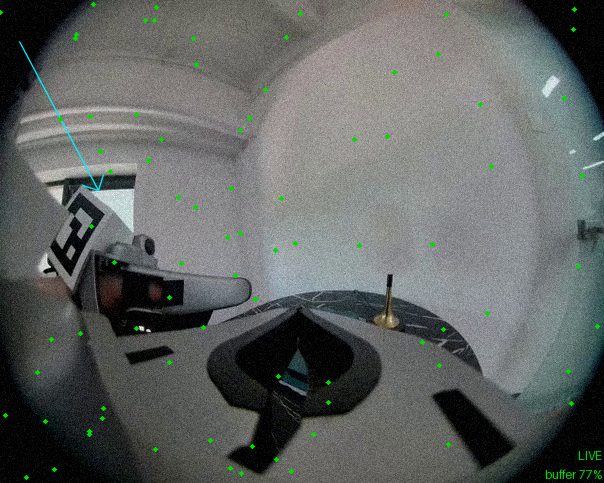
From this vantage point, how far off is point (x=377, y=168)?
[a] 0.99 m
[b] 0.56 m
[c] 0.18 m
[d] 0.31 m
[b] 0.56 m
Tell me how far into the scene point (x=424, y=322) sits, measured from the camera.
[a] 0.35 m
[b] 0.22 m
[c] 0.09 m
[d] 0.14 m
[a] 0.35 m
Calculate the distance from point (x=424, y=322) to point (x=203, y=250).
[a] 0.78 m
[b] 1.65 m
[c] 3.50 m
[b] 1.65 m
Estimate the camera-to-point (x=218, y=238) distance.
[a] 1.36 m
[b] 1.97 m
[a] 1.36 m
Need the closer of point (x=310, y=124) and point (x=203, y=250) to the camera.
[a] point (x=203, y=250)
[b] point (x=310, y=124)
[b] point (x=310, y=124)
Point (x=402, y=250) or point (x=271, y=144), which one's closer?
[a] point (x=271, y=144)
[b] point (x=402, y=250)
[b] point (x=402, y=250)
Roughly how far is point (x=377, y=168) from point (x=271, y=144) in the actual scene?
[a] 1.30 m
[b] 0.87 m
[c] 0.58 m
[b] 0.87 m
